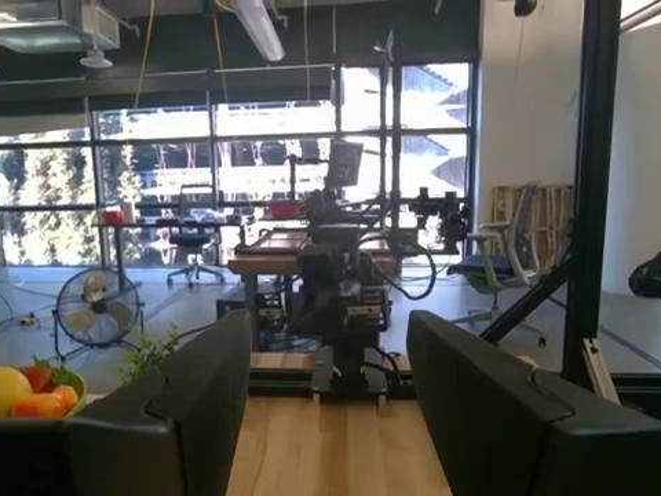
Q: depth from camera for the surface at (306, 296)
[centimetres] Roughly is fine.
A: About 58 cm from the camera.
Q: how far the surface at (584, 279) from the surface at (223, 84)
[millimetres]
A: About 4417 mm apart.
